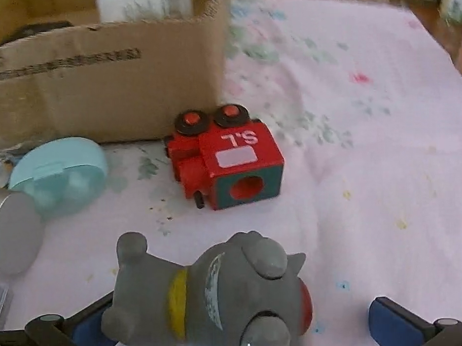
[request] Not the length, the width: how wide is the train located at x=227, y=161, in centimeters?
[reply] 5.1 centimeters
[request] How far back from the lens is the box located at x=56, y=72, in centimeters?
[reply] 16.0 centimeters
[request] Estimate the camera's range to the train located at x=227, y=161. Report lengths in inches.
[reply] 6.5 inches
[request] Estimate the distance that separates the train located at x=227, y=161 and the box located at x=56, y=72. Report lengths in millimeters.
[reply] 101 millimeters
